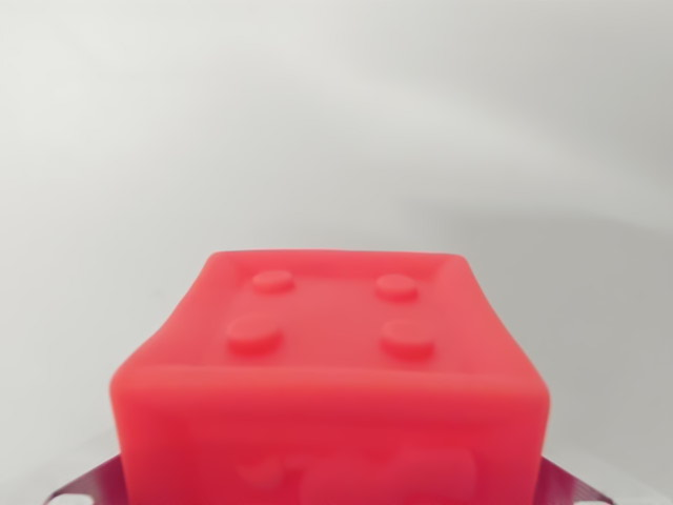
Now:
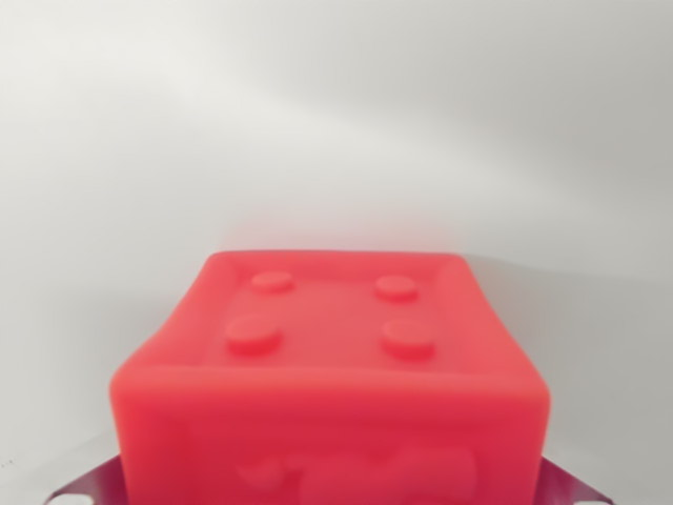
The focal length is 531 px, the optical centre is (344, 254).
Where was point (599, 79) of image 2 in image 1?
[525, 61]
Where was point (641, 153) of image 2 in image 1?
[550, 105]
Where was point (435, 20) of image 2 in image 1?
[434, 24]
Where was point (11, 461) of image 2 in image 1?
[161, 290]
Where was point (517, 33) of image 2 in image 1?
[479, 33]
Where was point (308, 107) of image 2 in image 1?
[359, 72]
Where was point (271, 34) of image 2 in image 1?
[341, 28]
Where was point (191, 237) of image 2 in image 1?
[286, 148]
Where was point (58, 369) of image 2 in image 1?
[198, 229]
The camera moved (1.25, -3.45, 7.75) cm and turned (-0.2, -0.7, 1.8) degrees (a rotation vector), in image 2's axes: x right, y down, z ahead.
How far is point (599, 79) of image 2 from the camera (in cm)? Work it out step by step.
In image 1: (525, 61)
Lens distortion: small
With the camera's turn undone = (525, 61) rotated by (0.2, 0.7, -1.8) degrees = (526, 52)
Parallax in x = 526 - 599 = -73 px
Pixels from centre = 526 - 344 = 182 px
Depth = (focal length * move right - pixels from centre * move ahead) / parallax = (531 * 1.25 - 182 * 7.75) / (-73) = (663.75 - 1410.5) / (-73) = -746.75 / (-73) = 10.2 cm
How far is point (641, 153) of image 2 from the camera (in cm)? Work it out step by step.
In image 1: (550, 105)
Lens distortion: small
With the camera's turn undone = (550, 105) rotated by (0.2, 0.7, -1.8) degrees = (553, 96)
Parallax in x = 553 - 641 = -88 px
Pixels from centre = 553 - 344 = 209 px
Depth = (focal length * move right - pixels from centre * move ahead) / parallax = (531 * 1.25 - 209 * 7.75) / (-88) = (663.75 - 1619.75) / (-88) = -956 / (-88) = 10.9 cm
